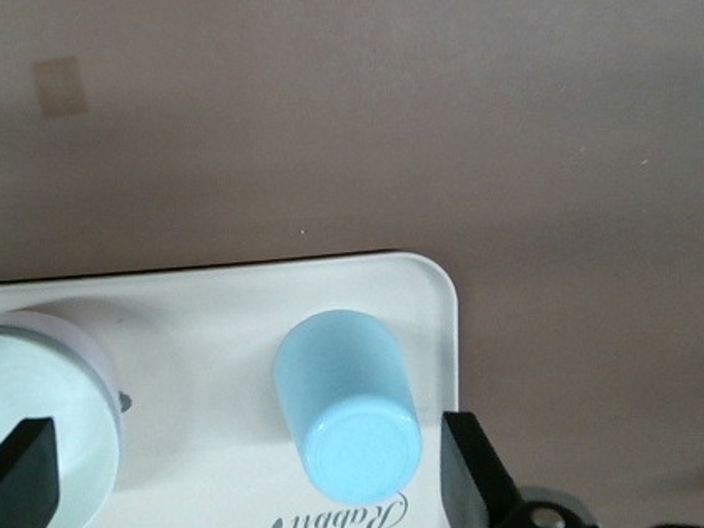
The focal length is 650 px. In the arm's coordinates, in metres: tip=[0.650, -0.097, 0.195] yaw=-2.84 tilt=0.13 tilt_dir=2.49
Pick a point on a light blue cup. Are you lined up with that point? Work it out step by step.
Light blue cup: at (338, 366)
Spot straight below the gripper: (245, 223)
Offset right in the picture ≈ 0.043 m
Offset up in the picture ≈ -0.060 m
Picture right, in the arm's axes = (cos(yaw), sin(yaw)) = (cos(-2.84), sin(-2.84)) = (-0.955, -0.297)
Picture up, in the arm's axes = (-sin(yaw), cos(yaw)) = (0.297, -0.955)
Move = offset right × picture right + offset up × picture up = 0.043 × (-0.955, -0.297) + (-0.060) × (0.297, -0.955) = (-0.059, 0.045) m
Target = tip + move = (0.650, -0.097) + (-0.059, 0.045) = (0.591, -0.052) m
Length of the move = √((-0.059)² + 0.045²) = 0.074 m
Lined up (within 0.02 m)? 0.074 ≥ 0.02, so no
